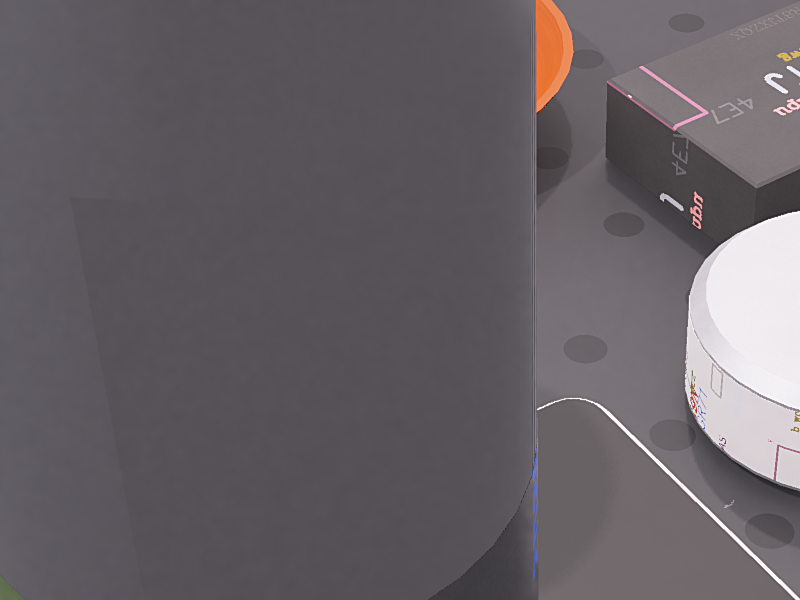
Input: Estimate depth: the spot at pixel <693, 459>.
Output: about 0.520 meters
Input: Is the spot at pixel <171, 323> nearer to the point the photo was taken from than the spot at pixel <591, 509>?
Output: yep
Input: Camera-wise, the spot at pixel <737, 203> or the spot at pixel <392, 417>, which is closer?
Output: the spot at pixel <392, 417>
Input: Depth to the spot at pixel <791, 401>, please.
Output: about 0.488 meters
Input: What is the Euclidean distance between the spot at pixel <693, 459> and the spot at pixel <737, 203>?
Output: about 0.089 meters
